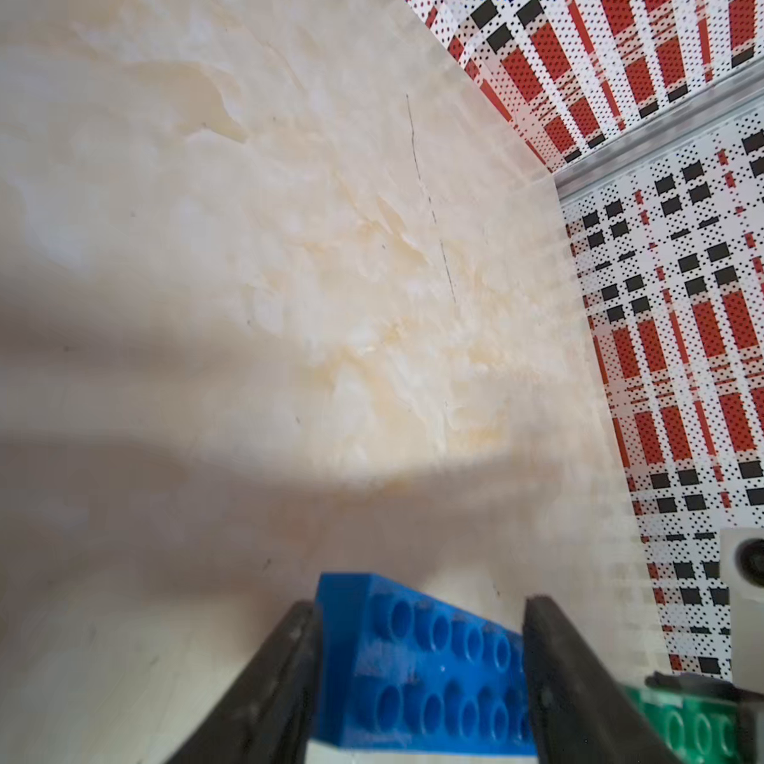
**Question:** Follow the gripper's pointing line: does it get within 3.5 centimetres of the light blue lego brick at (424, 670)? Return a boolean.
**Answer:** true

